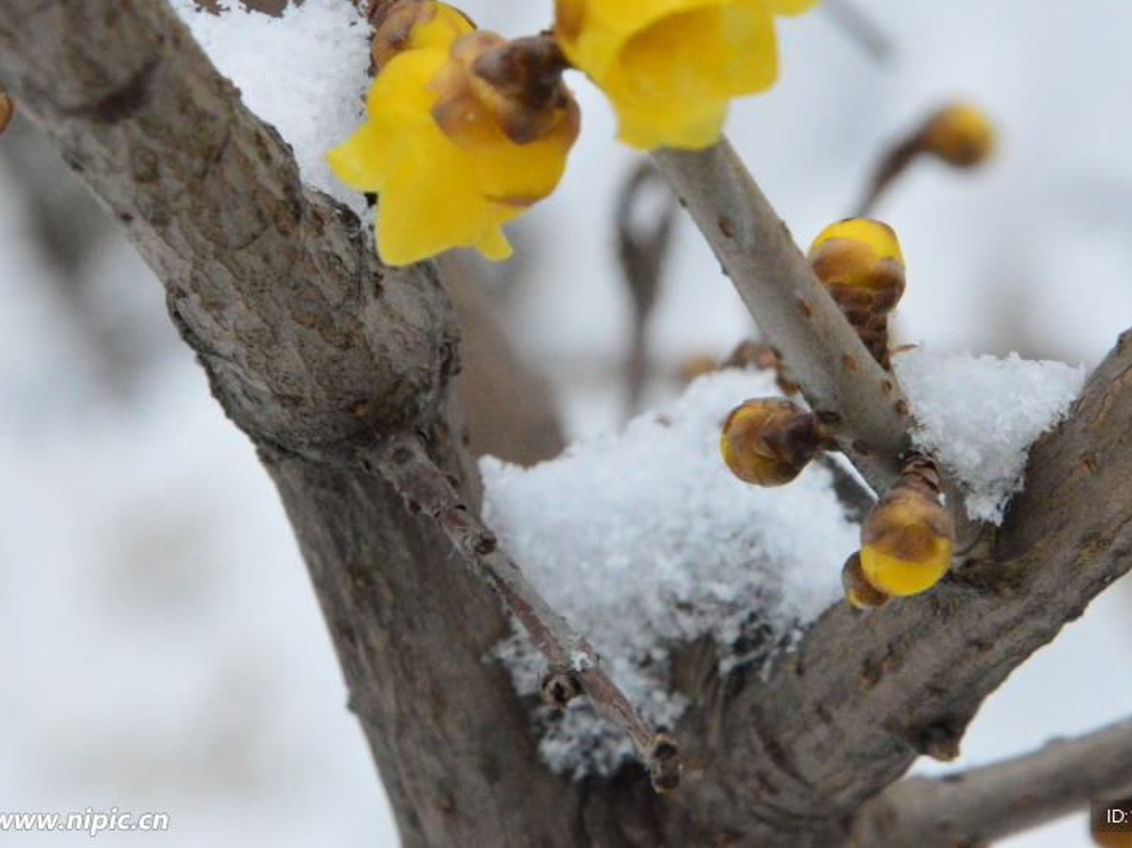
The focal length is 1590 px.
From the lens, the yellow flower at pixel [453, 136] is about 13.2 centimeters away.
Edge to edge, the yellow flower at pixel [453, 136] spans 2.0 centimeters.
